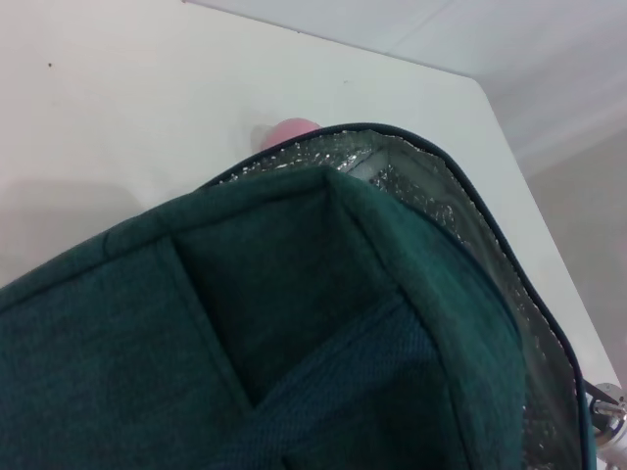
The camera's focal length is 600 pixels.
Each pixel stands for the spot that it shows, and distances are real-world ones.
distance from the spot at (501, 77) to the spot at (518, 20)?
Approximately 158 millimetres

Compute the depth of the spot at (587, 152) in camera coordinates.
Approximately 1452 millimetres

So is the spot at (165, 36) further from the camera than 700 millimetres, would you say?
No

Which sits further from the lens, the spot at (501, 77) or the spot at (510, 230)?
The spot at (501, 77)

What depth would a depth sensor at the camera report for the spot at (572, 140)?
Approximately 1312 millimetres

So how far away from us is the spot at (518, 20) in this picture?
Approximately 701 millimetres

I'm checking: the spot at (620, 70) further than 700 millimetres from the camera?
Yes

